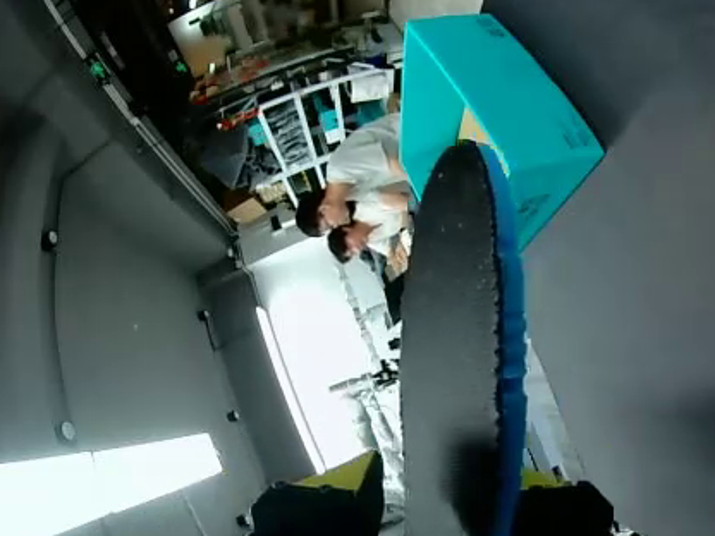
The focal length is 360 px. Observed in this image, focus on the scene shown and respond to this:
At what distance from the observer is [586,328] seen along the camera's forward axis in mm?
494

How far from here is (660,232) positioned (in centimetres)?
28.6

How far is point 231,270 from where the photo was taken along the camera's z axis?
522.3cm

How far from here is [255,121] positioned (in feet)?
10.220

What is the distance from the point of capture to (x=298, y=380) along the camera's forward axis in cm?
469.9

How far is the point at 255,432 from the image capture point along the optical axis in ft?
14.854

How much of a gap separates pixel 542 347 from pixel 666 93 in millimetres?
597

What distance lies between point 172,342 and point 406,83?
4.183 meters

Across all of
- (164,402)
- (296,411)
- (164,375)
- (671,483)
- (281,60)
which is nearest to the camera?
(671,483)

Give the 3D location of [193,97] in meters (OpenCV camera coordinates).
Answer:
(-1.515, -1.533, 2.728)

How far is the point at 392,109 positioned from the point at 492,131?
3.583m

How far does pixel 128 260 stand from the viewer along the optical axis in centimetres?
348.6

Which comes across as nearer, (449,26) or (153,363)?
(449,26)

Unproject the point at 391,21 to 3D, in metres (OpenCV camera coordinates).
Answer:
(0.173, -2.420, 2.930)

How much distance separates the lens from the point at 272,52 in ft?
9.532

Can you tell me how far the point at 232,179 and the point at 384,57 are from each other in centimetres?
185.2

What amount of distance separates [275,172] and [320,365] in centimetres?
250.6

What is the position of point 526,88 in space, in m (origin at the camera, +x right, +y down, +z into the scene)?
(0.191, -0.230, 0.371)

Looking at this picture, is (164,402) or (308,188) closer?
(164,402)

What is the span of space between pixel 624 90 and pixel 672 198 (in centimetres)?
12.6

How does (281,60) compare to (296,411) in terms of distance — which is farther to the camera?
(296,411)

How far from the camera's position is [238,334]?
4967mm

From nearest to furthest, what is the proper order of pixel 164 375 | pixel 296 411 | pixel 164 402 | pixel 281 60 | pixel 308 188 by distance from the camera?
pixel 281 60, pixel 164 402, pixel 164 375, pixel 296 411, pixel 308 188
